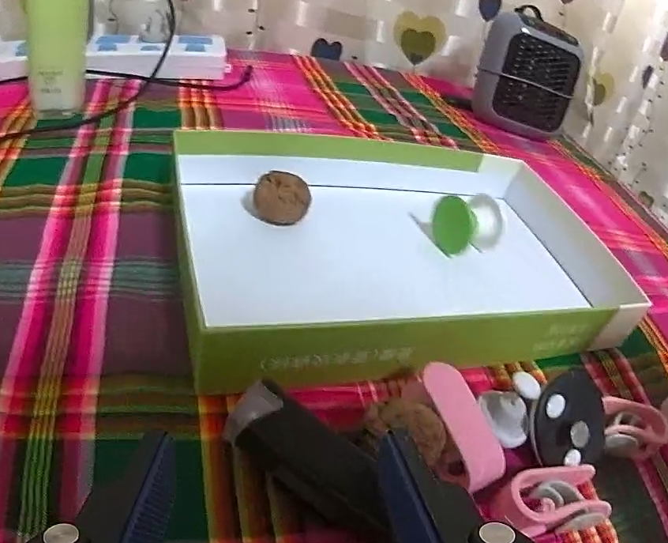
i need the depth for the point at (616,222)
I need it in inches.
Roughly 15.5 inches

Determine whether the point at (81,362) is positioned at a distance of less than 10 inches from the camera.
Yes

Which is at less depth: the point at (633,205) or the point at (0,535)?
The point at (0,535)

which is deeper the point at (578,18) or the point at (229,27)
The point at (578,18)

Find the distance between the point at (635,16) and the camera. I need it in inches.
Roughly 23.1 inches

